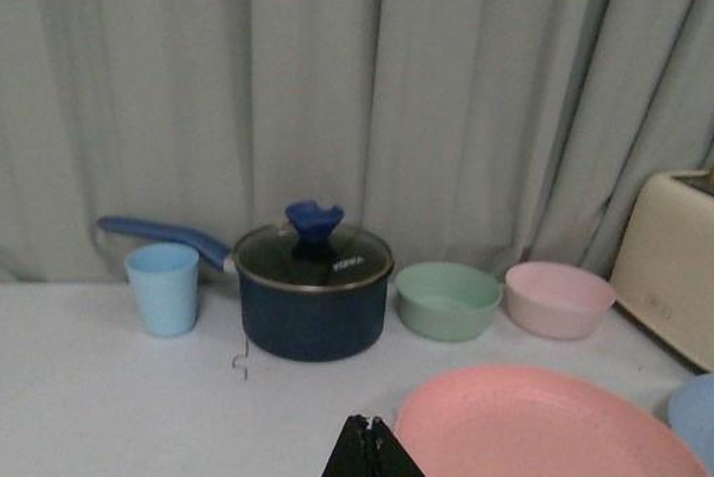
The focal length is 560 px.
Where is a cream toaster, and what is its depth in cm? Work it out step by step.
Location: (681, 277)
Endpoints: (680, 172), (680, 354)
Span in the image = 354 − 172 = 182 px
True span ≈ 20.5 cm
Distance from the camera = focal length × true span ÷ span in the image = 560 × 20.5 ÷ 182 = 63.1 cm
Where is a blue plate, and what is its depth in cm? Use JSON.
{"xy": [711, 406], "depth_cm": 50.9}
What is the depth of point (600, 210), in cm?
67.2
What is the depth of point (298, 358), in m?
0.574
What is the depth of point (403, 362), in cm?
57.8
